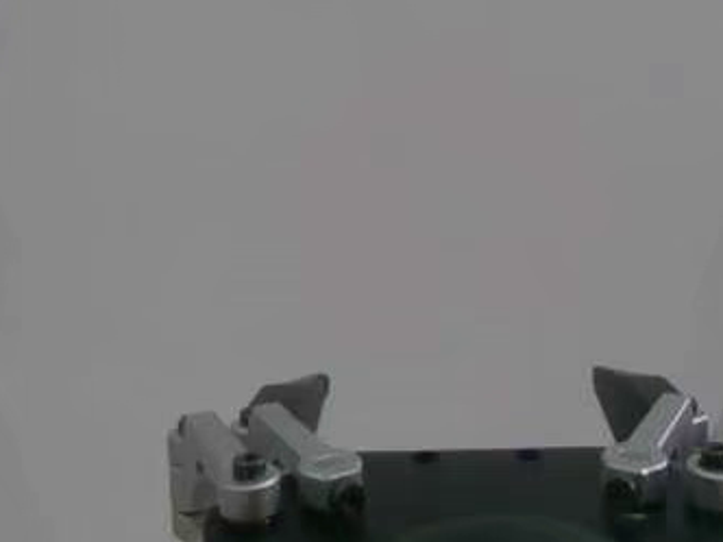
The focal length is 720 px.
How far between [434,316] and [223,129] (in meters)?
0.21

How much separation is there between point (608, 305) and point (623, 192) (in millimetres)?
90

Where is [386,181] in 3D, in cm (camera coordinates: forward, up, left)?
(54.5, 6.8, -2.0)

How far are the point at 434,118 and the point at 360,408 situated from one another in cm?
22.5

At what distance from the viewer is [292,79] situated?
0.56m

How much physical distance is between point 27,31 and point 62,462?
31.8 cm

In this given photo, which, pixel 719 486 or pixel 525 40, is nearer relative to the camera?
pixel 719 486

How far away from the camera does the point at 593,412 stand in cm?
52.0

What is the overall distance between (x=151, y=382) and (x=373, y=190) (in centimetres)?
21.0

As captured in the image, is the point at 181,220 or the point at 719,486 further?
the point at 181,220

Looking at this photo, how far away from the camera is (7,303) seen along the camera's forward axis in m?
0.54

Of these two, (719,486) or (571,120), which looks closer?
(719,486)

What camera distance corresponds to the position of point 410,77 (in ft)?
1.82

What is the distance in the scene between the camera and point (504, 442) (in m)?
0.52

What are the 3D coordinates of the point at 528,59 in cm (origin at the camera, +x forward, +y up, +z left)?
(55.4, 16.9, -13.3)

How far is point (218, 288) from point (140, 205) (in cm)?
8.5

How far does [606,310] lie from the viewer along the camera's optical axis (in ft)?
1.74

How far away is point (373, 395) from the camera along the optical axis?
52.6cm

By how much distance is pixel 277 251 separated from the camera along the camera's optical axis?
54.1 centimetres

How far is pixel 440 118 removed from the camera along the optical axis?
21.66 inches

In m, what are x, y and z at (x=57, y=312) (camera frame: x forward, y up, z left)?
(0.539, -0.028, 0.214)
